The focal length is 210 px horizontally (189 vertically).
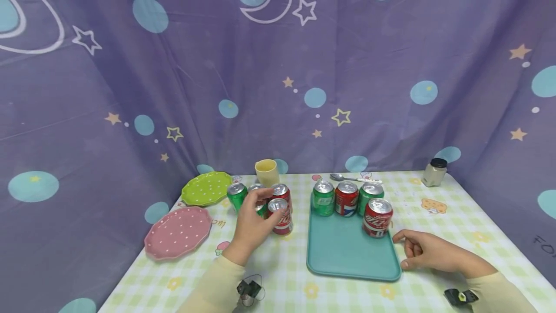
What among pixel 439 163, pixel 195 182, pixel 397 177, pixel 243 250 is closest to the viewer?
pixel 243 250

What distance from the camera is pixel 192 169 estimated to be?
34.23 inches

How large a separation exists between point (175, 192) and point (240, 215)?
0.47m

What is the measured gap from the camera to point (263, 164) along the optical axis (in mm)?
744

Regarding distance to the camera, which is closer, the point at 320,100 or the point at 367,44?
the point at 367,44

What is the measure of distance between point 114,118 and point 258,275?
1.932 ft

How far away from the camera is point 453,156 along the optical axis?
71.8 centimetres

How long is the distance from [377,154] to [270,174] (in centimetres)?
40.0

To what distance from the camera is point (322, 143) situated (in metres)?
0.78

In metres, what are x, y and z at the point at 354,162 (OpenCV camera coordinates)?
(0.273, 0.027, 0.801)

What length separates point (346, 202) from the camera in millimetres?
593

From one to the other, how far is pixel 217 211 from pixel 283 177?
0.28 metres

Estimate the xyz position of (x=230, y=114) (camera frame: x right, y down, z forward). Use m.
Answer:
(-0.185, -0.166, 0.727)

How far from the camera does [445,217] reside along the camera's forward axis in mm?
599

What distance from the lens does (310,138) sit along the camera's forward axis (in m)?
0.78

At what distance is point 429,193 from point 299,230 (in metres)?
0.45

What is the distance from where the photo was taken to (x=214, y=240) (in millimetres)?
611

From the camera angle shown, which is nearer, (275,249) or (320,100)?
(275,249)

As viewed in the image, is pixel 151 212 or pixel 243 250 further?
pixel 151 212

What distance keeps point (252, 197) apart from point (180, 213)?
0.39m

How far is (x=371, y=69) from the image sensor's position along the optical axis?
0.63 m

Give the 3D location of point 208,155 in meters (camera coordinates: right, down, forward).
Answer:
(-0.306, -0.007, 0.840)

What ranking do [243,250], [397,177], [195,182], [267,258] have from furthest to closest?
[195,182] > [397,177] > [267,258] > [243,250]
